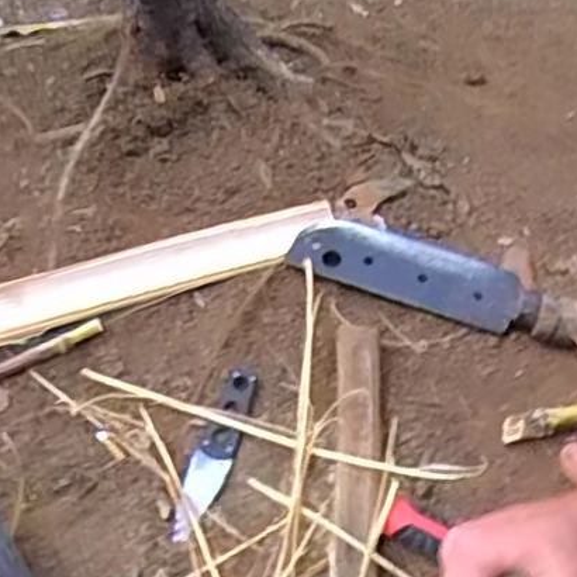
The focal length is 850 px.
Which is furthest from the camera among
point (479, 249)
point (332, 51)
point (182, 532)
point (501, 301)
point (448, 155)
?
point (332, 51)

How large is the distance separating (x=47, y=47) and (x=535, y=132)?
643 mm

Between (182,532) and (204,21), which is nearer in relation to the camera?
(182,532)

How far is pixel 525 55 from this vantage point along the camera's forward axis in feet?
3.918

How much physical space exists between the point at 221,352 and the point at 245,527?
0.158m

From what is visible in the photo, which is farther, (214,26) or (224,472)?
(214,26)

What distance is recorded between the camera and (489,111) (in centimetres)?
106.0

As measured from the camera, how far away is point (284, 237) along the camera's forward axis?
820 millimetres

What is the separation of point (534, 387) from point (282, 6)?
2.646 feet

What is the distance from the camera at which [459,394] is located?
73.4 centimetres

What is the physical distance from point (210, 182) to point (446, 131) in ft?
0.995

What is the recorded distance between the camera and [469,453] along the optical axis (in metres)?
0.705

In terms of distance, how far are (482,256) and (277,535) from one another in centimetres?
35.3

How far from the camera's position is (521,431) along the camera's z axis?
2.318 ft

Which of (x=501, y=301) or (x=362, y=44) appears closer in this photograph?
(x=501, y=301)

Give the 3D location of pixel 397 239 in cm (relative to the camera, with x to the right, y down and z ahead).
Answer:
(10.7, -4.8, 83.2)

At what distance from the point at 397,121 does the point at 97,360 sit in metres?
0.453

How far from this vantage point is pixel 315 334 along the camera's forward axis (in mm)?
754

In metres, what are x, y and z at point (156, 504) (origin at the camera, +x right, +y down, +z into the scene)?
(-0.100, 0.163, 0.663)

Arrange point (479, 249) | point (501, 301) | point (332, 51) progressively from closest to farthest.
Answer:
point (501, 301) < point (479, 249) < point (332, 51)

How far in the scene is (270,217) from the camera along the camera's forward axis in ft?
2.723

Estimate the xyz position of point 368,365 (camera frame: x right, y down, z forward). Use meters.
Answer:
(0.067, 0.064, 0.729)

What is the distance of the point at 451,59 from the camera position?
3.870ft
